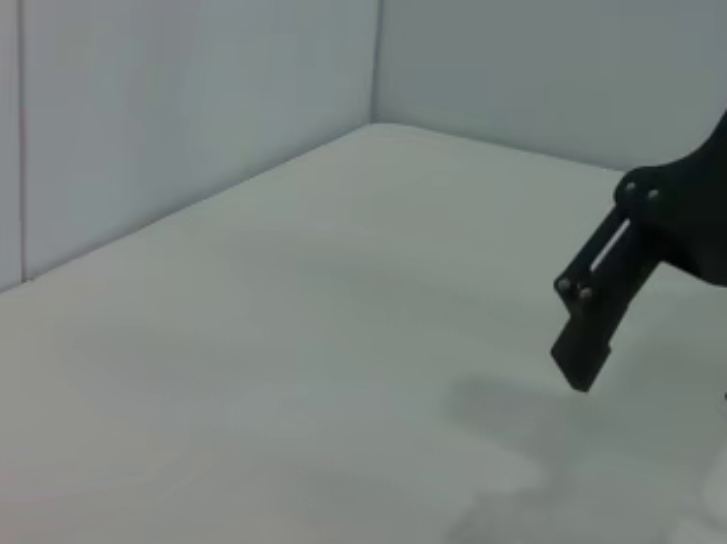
Judge whether point (319, 343) lies more than 40 cm away from the camera. yes
How far off is point (402, 388) from whoever took this picture, in cm? 64.9
Between point (43, 13) and point (319, 343), what's the distance, in cm? 20.1
Which one is closer to the lens, point (424, 402) or point (416, 298), in this image? point (424, 402)
Is the gap between the camera and point (462, 81) smaller than 40 cm? no
Calculate the distance from point (317, 343) to point (416, 298). [cm] 8.3
What's the camera's distance to point (317, 343), in cm? 68.7
